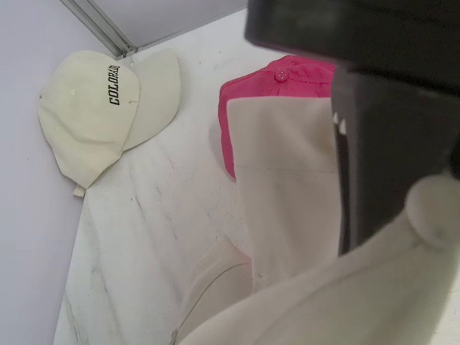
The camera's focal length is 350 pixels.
The physical length of the COLORADO cap at (95, 114) comes to roughly 25 cm.
The estimated depth of the COLORADO cap at (95, 114) from the camera is 54 cm.
